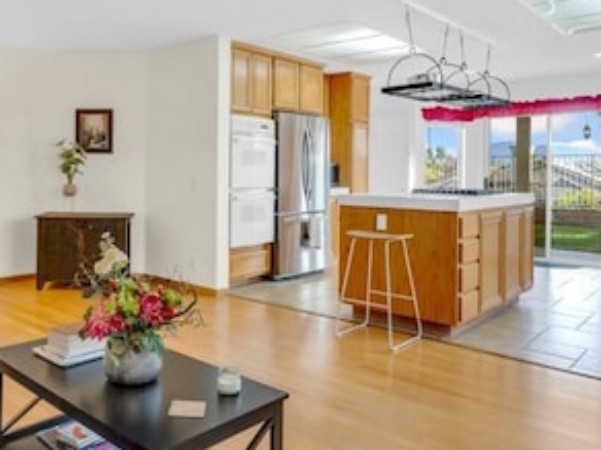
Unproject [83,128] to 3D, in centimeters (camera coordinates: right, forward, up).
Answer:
(-228, 560, 102)

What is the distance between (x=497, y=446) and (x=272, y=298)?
273 cm

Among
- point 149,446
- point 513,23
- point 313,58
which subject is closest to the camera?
point 149,446

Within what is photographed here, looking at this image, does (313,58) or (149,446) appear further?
(313,58)

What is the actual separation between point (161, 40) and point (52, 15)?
49.0 inches

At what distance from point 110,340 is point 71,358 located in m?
0.27

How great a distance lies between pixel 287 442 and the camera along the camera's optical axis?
2.55m

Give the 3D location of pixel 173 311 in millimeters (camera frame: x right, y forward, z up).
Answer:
(-427, 1854, -285)

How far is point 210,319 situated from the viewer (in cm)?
448

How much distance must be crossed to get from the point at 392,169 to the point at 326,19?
519 cm

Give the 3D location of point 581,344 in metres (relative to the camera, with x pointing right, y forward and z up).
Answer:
(1.79, 4.39, -0.78)

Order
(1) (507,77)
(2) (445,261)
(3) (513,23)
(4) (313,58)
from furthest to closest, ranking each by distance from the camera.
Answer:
(1) (507,77)
(4) (313,58)
(3) (513,23)
(2) (445,261)

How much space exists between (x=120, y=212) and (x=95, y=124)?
97 cm

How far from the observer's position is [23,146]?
5287mm

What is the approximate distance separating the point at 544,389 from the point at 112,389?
2524mm

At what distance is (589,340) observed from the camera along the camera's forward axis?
4.51 meters

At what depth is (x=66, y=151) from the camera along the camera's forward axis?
531 cm

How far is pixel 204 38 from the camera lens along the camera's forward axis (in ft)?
17.2

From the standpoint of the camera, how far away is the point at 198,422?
166 cm

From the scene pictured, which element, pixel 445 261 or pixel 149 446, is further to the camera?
pixel 445 261

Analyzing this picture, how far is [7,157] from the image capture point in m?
5.17

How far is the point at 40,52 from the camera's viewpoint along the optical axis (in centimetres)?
535

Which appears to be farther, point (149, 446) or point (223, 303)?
point (223, 303)
